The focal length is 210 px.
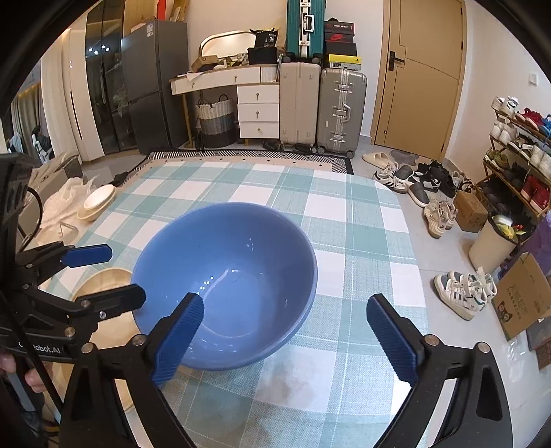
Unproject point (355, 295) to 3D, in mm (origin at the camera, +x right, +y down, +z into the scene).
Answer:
(88, 74, 255)

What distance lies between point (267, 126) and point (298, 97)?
35.4 cm

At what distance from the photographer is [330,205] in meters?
0.392

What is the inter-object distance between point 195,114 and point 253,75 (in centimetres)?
86.5

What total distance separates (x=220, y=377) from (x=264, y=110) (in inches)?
67.85

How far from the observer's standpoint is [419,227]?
1023 millimetres

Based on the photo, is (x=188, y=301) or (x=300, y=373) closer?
(x=188, y=301)

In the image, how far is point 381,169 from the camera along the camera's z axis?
150.4 centimetres

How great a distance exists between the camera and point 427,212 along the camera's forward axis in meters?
1.056

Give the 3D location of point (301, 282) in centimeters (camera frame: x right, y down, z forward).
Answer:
(1.3, 3.9, 18.6)

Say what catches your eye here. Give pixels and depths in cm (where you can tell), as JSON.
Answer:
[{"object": "wide cream plate", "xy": [100, 279]}, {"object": "large blue bowl", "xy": [224, 276], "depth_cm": 24.2}]

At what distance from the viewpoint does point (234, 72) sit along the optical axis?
1.227 metres

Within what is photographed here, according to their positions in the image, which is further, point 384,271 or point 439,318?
point 439,318

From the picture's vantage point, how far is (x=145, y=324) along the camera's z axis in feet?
0.470

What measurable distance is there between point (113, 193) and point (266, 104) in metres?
1.333

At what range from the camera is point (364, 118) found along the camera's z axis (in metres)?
1.751

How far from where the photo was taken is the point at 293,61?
46.15 inches

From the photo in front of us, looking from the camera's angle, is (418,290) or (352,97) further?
(352,97)
